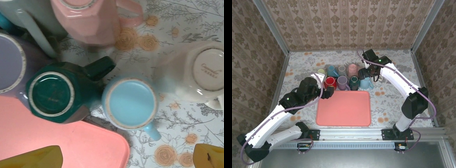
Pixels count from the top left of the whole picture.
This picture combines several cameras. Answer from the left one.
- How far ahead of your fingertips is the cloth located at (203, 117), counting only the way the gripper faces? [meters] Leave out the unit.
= 0.158
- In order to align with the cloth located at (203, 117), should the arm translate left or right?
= right
